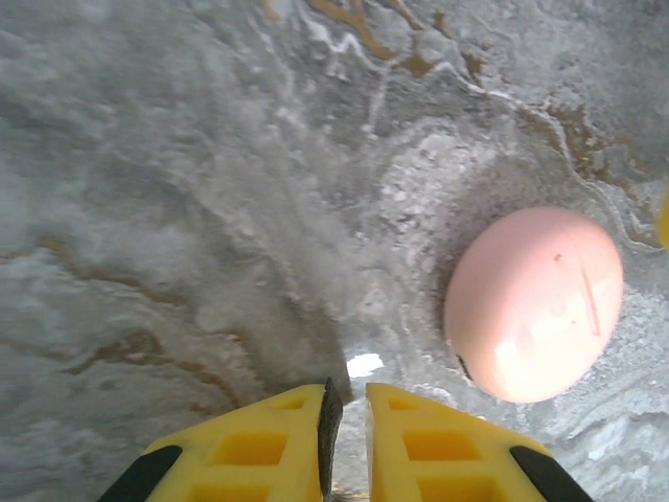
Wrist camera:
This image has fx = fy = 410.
measured depth of the spot at (x=317, y=469) (cm) = 6.6
the spot at (x=59, y=93) camera distance (cm) = 6.1
Euclidean distance the spot at (x=533, y=197) to the spot at (x=59, y=93) (cm) = 10.7
the spot at (x=506, y=190) camera distance (cm) = 10.5
camera-to-spot at (x=91, y=218) distance (cm) = 6.6
the spot at (x=131, y=46) distance from viewpoint (cm) = 6.3
far object the spot at (x=533, y=197) vs the spot at (x=233, y=134) = spot at (x=533, y=197)
range the spot at (x=131, y=46) to the spot at (x=233, y=134) (cm) = 2.0
